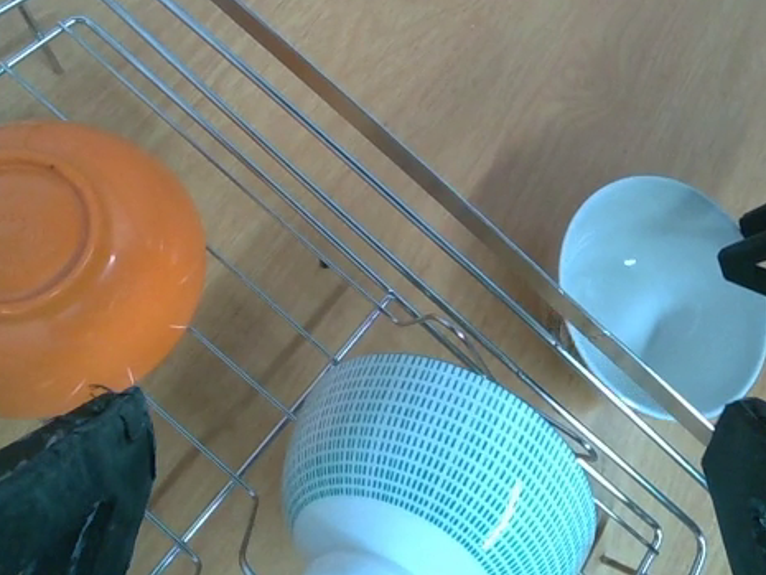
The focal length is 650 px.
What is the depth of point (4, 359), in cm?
21.0
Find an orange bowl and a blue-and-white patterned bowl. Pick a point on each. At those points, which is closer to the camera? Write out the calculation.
Orange bowl: at (55, 259), depth ≈ 21.0 cm
Blue-and-white patterned bowl: at (435, 493), depth ≈ 18.1 cm
Depths: 18.1 < 21.0
Closer to the camera: blue-and-white patterned bowl
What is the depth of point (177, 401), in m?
0.281
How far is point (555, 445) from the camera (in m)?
0.199
